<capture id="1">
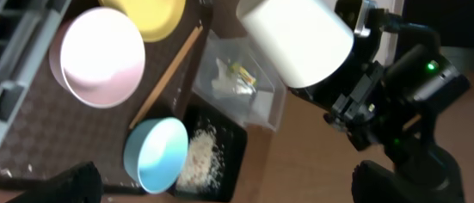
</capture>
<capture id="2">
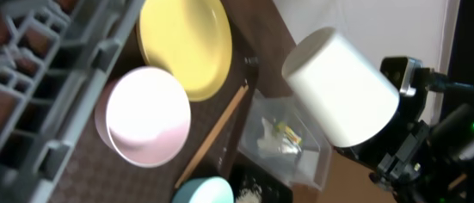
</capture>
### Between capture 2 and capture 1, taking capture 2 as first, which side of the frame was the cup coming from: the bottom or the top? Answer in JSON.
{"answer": "the bottom"}

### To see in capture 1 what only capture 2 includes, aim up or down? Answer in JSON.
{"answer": "up"}

